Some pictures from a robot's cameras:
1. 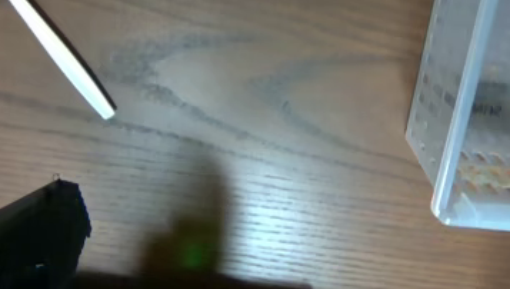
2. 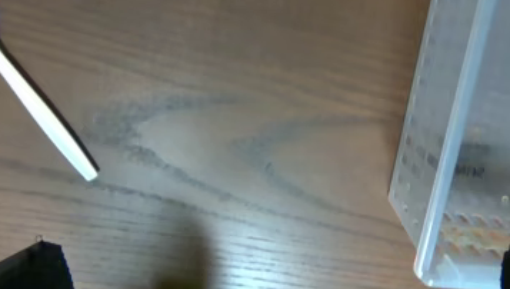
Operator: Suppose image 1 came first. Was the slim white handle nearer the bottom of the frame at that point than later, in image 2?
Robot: no
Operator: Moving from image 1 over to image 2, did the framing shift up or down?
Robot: up
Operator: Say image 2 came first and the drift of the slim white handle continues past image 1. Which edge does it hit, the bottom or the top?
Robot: the top
